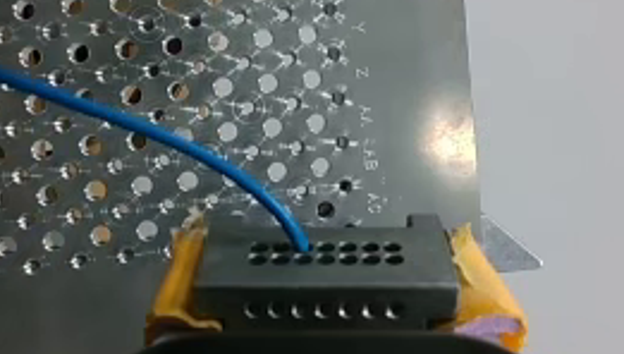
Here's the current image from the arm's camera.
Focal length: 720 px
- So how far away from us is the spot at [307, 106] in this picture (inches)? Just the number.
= 12.7
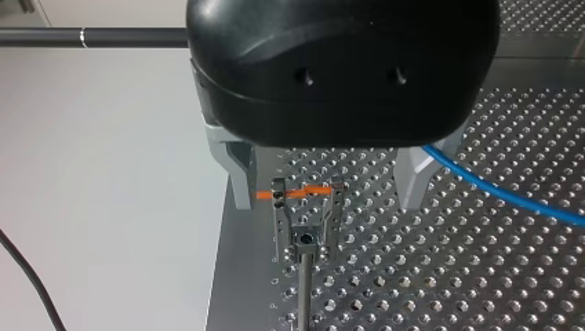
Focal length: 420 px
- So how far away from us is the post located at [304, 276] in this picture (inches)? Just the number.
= 9.4
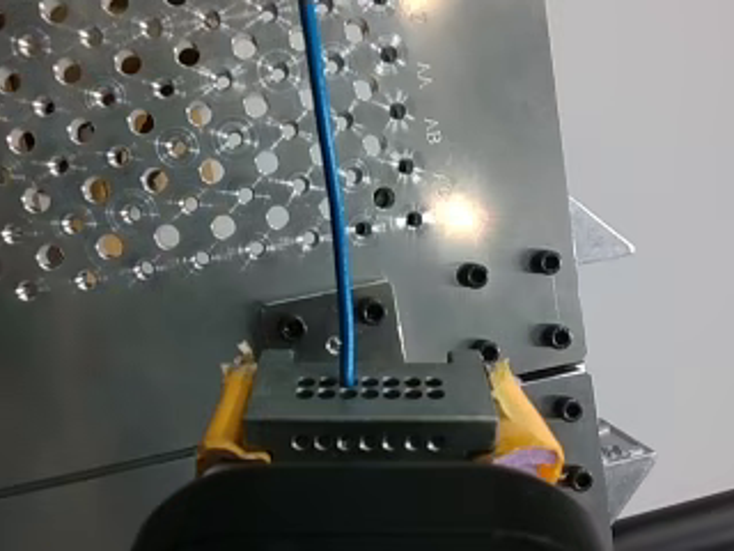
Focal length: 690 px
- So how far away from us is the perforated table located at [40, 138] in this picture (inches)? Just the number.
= 9.3
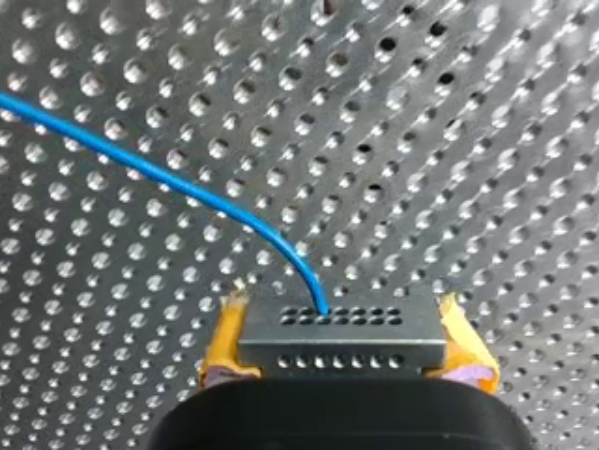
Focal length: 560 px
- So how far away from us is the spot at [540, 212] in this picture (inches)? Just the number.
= 10.1
